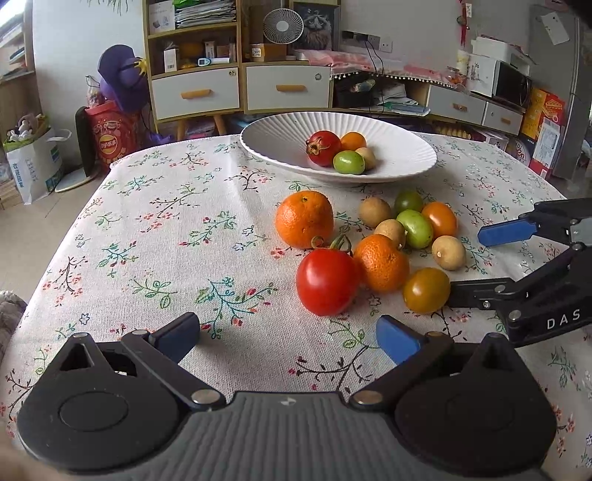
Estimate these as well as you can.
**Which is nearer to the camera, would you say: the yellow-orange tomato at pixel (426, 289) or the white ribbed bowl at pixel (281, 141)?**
yellow-orange tomato

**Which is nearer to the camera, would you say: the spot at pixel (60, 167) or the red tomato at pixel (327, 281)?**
red tomato at pixel (327, 281)

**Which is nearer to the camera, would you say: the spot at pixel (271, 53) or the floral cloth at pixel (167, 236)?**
floral cloth at pixel (167, 236)

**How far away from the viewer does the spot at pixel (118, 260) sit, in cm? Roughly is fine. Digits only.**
18

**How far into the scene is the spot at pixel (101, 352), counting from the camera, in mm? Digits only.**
71

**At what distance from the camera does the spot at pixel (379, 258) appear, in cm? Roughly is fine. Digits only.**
15

